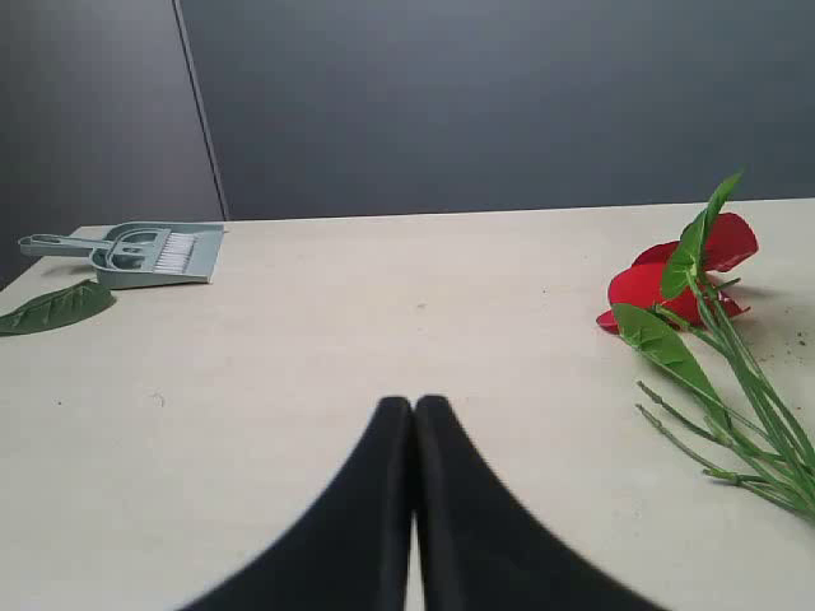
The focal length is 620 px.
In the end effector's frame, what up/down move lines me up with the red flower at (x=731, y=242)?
6.9 cm down
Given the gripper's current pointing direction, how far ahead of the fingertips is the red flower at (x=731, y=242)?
About 35.0 cm
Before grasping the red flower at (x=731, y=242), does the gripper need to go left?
Nope
